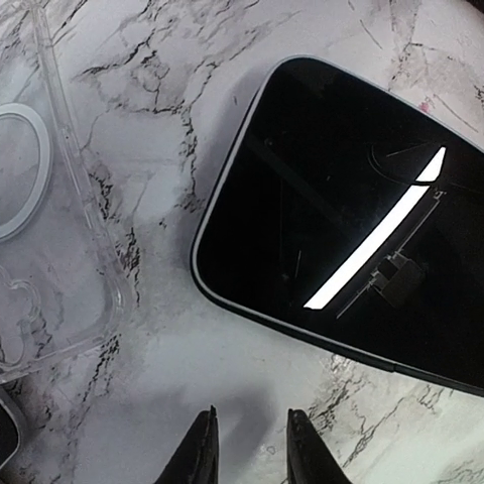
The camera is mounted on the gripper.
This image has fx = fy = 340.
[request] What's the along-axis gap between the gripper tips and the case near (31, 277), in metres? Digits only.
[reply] 0.030
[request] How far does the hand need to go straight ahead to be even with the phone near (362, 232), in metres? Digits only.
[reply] 0.026
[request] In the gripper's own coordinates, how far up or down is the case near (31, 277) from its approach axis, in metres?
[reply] up: 0.033
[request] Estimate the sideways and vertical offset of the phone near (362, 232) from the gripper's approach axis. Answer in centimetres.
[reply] right: 3.2, up: 5.2
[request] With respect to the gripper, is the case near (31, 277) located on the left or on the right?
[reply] left
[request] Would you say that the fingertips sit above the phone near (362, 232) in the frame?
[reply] no
